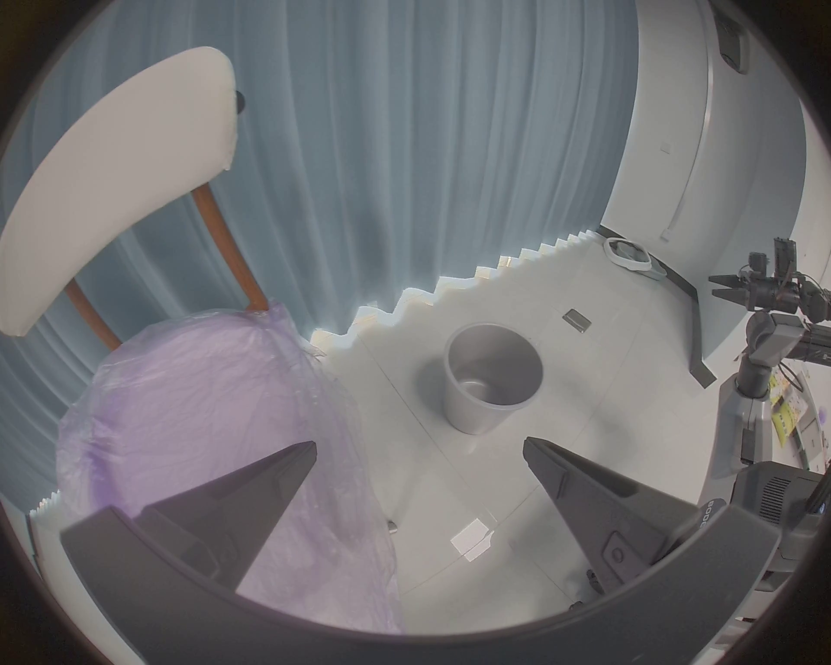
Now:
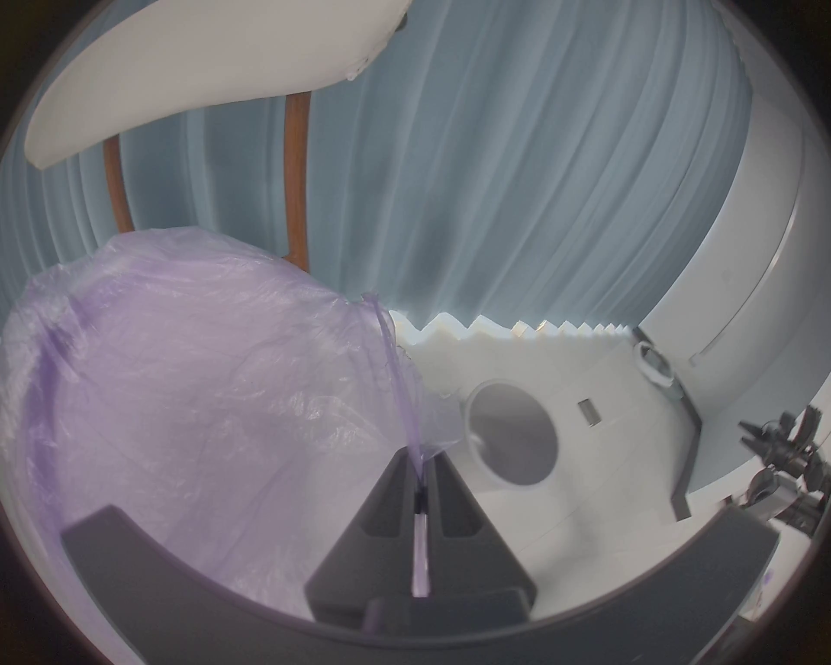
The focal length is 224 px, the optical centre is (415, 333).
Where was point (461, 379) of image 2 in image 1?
[445, 338]
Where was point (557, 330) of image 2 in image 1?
[519, 259]
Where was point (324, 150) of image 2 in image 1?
[239, 204]
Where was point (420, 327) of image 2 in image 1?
[391, 310]
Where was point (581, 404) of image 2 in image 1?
[566, 316]
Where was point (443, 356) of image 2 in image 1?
[422, 325]
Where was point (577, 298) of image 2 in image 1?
[525, 223]
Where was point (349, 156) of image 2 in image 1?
[262, 197]
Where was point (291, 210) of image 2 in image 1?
[235, 269]
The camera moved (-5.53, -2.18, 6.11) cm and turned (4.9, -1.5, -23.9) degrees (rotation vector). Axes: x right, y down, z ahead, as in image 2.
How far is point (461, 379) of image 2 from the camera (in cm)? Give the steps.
In image 1: (445, 338)
Lens distortion: small
With the camera's turn undone = (445, 338) rotated by (-4.9, 1.5, 23.9) degrees = (442, 370)
Disparity in x = 442 - 461 = -19 px
Pixels from centre = 442 - 415 = 27 px
Depth = (focal length × move right - pixels from centre × move ahead) / disparity = (224 × (-5.53) - 27 × 6.11) / (-19) = (-1238.72 - 164.97) / (-19) = -1403.69 / (-19) = 73.9 cm
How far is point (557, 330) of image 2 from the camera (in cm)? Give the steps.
In image 1: (519, 259)
Lens distortion: too large to triangulate
Estimated depth ≈ 113.0 cm
